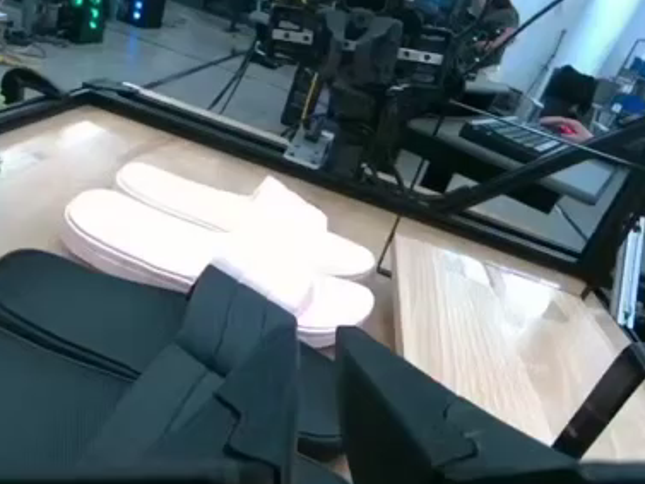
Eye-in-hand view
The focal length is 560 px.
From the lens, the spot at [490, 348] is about 425mm away.
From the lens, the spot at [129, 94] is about 791mm away.
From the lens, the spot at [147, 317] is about 334mm away.
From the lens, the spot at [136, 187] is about 491mm away.
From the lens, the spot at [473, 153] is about 1052mm away.
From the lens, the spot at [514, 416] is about 361mm away.
